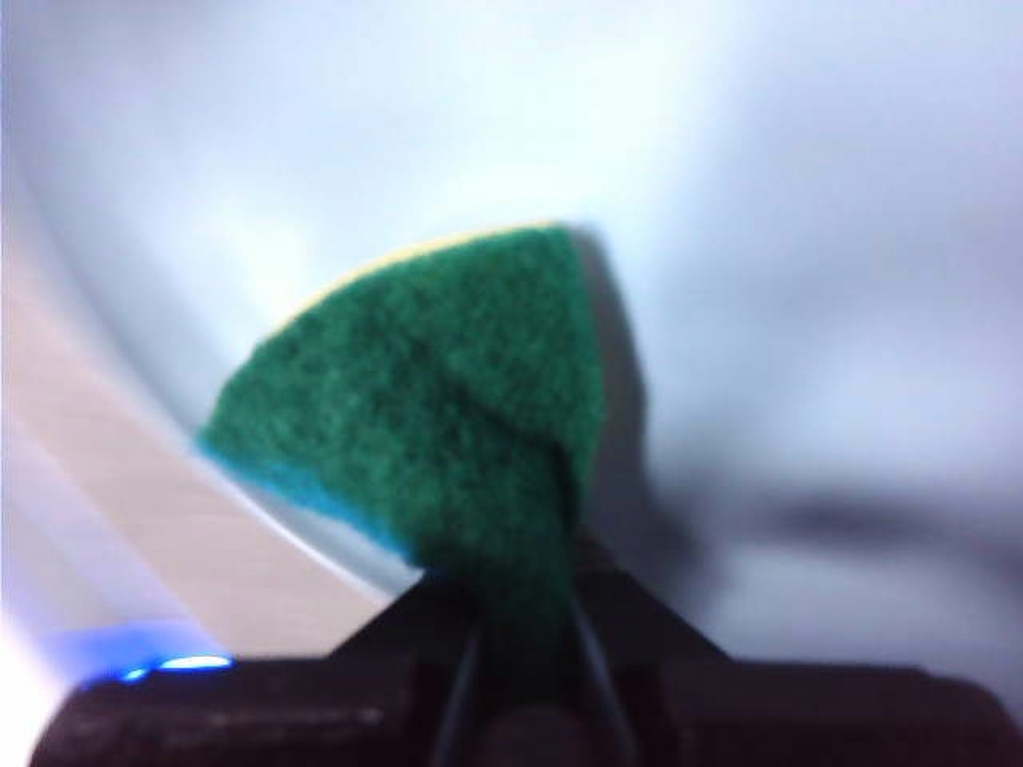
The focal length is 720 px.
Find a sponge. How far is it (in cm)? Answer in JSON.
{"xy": [424, 408], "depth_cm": 10.9}
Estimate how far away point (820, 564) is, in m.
0.14
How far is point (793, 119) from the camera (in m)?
0.11
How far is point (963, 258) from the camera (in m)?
0.11
